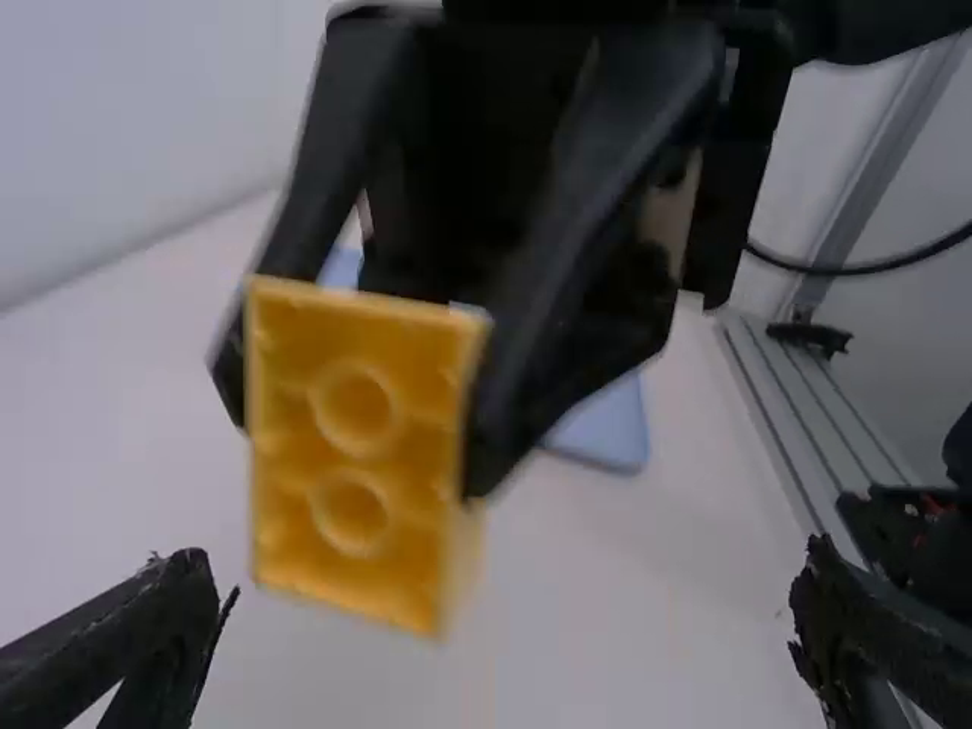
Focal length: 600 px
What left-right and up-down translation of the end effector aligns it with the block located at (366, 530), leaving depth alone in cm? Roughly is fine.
2 cm to the left and 2 cm up
